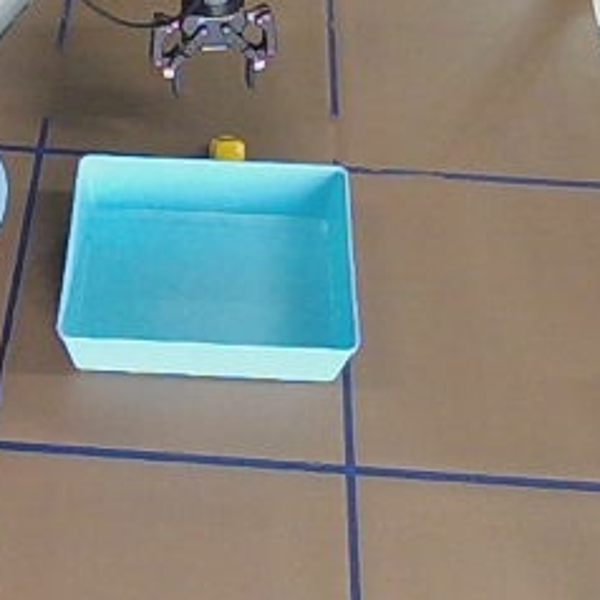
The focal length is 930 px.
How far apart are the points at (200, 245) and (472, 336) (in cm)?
34.1
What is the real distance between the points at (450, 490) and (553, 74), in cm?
64.5
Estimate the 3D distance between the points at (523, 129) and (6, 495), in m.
0.82
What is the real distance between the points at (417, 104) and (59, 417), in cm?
65.6
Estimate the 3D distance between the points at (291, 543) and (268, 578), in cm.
4.2
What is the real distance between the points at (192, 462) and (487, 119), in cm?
63.8
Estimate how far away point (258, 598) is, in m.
0.93
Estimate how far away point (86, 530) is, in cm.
97.3
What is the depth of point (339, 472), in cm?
100.5
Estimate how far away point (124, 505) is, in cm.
98.4
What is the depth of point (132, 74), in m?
1.34
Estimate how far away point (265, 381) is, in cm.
106.3
